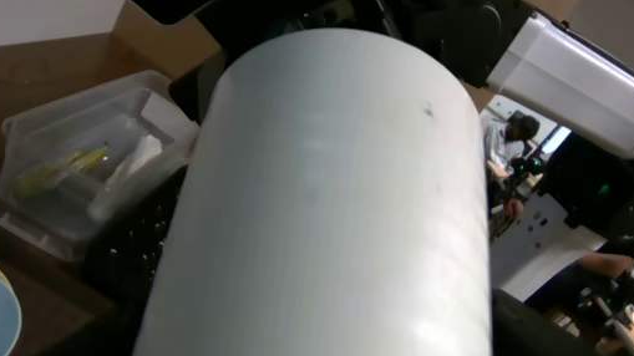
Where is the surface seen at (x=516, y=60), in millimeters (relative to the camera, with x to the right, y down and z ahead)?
(129, -76, 254)

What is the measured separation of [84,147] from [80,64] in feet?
0.91

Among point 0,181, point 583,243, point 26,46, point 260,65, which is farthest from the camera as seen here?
point 26,46

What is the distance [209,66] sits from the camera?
0.16m

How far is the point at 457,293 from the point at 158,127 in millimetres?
709

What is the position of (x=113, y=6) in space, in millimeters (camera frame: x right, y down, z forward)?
(-449, -379, 887)

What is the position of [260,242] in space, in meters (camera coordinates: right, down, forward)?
(-0.009, 0.010, 0.066)

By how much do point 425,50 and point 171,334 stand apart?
0.675 ft

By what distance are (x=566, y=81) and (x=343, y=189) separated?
0.898ft

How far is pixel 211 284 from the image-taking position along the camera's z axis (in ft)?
0.21

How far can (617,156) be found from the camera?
0.32m

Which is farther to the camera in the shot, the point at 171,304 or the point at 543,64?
the point at 543,64

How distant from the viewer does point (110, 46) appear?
88.4 centimetres

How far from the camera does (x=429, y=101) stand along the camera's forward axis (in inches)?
3.36

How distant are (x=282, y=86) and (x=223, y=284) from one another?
0.130ft

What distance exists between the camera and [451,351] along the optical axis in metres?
0.07

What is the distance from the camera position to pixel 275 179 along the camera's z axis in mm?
71

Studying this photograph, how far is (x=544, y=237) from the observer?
1.240 ft

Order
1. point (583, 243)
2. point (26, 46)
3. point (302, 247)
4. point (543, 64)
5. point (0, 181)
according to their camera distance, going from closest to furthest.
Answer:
point (302, 247), point (543, 64), point (583, 243), point (0, 181), point (26, 46)

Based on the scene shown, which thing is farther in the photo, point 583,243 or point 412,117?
point 583,243

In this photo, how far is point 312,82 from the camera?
0.08 meters

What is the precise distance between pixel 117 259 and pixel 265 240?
49.2 centimetres

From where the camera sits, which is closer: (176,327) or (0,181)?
(176,327)
